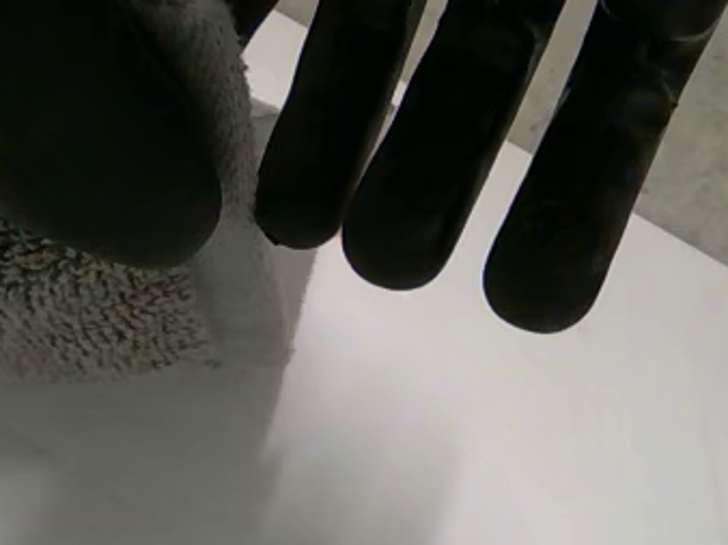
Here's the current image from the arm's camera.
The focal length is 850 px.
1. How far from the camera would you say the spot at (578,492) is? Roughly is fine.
293 mm, roughly.
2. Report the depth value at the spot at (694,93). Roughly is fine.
Approximately 645 mm.
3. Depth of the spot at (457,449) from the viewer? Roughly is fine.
Roughly 277 mm from the viewpoint.
